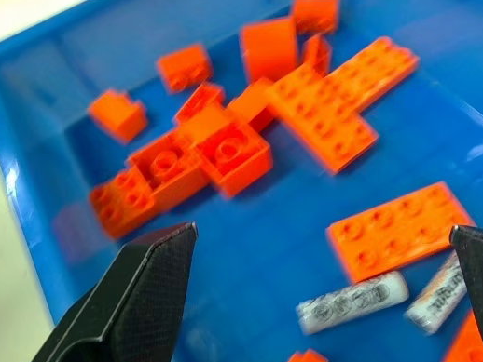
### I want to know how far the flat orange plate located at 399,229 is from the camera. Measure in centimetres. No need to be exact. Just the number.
17

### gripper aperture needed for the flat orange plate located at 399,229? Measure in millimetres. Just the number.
30

